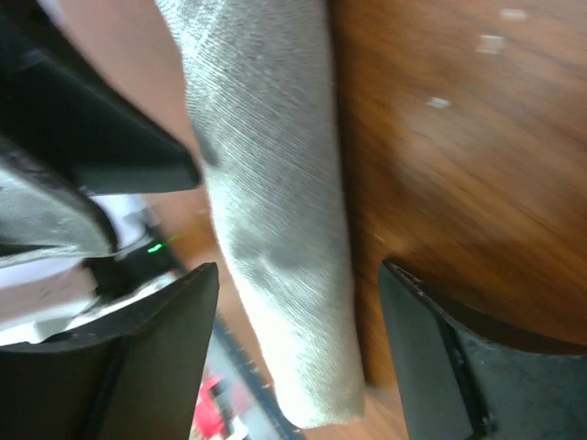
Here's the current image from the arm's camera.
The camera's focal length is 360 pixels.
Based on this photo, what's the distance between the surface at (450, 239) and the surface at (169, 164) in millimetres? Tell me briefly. approx 94 mm
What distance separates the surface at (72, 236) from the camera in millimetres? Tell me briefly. About 96 mm.
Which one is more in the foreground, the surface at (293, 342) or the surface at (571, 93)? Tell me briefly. Should be the surface at (571, 93).
